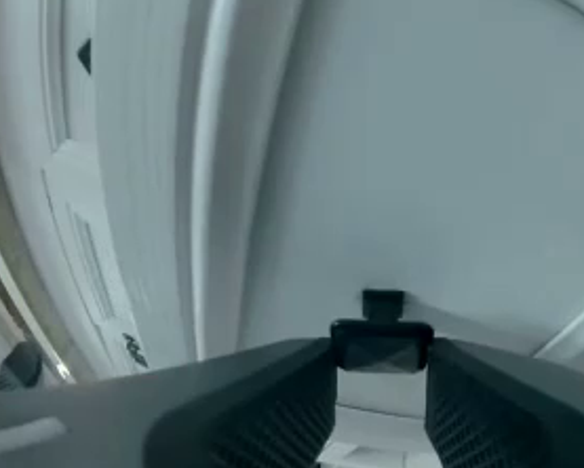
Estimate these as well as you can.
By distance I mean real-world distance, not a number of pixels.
> I want to know how far the spot at pixel (106, 342) is from the spot at pixel (91, 157).
38.8 centimetres
> I want to know how far the spot at pixel (83, 173) is from the spot at pixel (207, 369).
28.1 centimetres
> What's the camera depth reading for the spot at pixel (83, 173)?
28.6 centimetres
> Please verify whether the lens is less than 60 centimetres from the spot at pixel (91, 157).
yes
> The spot at pixel (106, 342) or the spot at pixel (207, 369), farther from camera?
the spot at pixel (106, 342)
